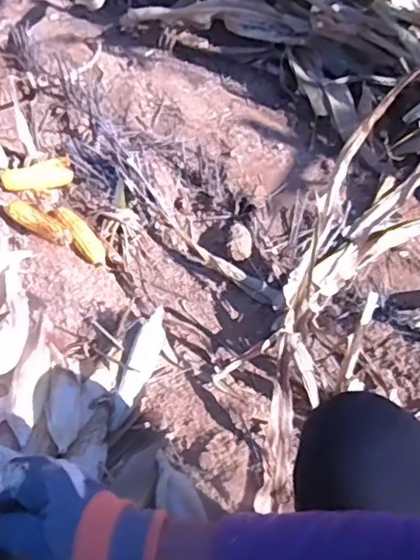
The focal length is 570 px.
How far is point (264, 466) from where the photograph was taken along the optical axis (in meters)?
0.88

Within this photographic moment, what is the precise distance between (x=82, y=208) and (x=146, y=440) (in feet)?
1.84

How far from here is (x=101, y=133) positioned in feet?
4.43

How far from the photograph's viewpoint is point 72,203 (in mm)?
1282

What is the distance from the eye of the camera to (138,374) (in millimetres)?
986

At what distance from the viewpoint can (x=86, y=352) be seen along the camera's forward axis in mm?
1054

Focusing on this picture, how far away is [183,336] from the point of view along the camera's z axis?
106.9 centimetres

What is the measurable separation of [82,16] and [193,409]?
1.22m

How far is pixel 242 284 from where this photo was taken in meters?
1.14

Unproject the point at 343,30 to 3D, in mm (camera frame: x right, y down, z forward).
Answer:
(313, -579, 1384)

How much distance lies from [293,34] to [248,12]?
0.13 metres

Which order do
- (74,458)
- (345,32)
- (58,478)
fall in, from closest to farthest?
(58,478) → (74,458) → (345,32)

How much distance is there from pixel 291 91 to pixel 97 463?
41.07 inches

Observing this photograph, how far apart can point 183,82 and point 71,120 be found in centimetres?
29.3

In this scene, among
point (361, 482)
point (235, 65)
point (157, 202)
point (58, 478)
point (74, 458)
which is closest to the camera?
point (58, 478)

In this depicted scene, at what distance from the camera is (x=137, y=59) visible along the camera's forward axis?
152.2 cm

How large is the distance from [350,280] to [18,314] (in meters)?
0.62

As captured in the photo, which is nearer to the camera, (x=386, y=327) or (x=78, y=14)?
(x=386, y=327)

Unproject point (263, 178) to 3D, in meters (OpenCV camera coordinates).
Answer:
(0.119, -0.221, 1.283)

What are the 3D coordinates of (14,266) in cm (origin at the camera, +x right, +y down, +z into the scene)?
(-39.8, -2.6, 115.7)

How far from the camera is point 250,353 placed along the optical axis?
1.03 meters

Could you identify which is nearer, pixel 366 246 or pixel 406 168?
pixel 366 246

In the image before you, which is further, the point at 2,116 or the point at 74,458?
the point at 2,116
